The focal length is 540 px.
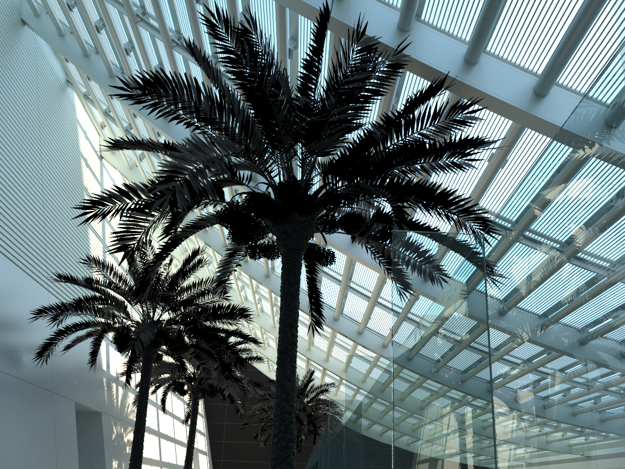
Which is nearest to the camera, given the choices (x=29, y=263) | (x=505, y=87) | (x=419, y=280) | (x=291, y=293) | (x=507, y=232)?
(x=507, y=232)

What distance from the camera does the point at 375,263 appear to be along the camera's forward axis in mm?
12684

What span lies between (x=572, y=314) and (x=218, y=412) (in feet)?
116

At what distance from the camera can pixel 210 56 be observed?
11368 millimetres

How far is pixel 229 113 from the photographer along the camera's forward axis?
616cm

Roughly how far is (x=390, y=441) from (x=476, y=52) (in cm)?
486

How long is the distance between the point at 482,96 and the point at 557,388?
582cm

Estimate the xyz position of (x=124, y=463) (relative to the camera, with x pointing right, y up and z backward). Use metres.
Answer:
(-5.87, -7.04, -15.73)

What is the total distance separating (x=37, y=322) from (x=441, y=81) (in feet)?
34.4

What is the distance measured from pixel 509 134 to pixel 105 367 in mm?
13343

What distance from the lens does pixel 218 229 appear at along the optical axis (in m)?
19.8

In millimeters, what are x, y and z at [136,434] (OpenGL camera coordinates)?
(-3765, -4235, -10904)

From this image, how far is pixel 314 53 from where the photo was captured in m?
6.71

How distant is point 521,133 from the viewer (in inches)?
305

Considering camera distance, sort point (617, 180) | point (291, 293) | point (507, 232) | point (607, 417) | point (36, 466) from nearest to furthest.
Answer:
point (607, 417) → point (617, 180) → point (507, 232) → point (291, 293) → point (36, 466)

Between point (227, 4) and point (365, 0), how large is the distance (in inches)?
99.7

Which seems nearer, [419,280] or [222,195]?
[419,280]

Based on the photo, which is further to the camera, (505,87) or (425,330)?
(505,87)

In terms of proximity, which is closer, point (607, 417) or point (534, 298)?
point (607, 417)

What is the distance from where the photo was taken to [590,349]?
69.4 inches

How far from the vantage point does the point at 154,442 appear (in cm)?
1978

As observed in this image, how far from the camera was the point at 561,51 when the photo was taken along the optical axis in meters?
6.52

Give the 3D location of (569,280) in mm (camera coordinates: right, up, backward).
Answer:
(943, -168, -1973)
